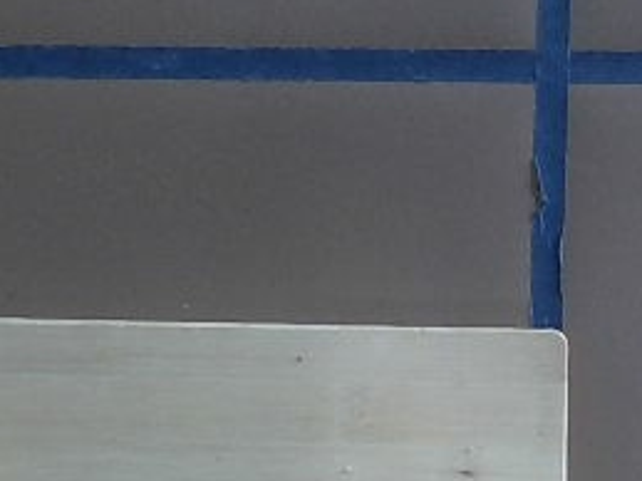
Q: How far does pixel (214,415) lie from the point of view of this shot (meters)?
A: 0.346 meters.
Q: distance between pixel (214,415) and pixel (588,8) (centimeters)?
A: 16.8 centimeters.
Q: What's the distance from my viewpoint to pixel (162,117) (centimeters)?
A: 36.8 centimeters.
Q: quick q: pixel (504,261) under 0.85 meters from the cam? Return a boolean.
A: True
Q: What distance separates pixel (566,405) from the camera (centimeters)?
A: 33.3 centimeters.
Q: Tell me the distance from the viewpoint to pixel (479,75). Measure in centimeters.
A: 35.6 centimeters.
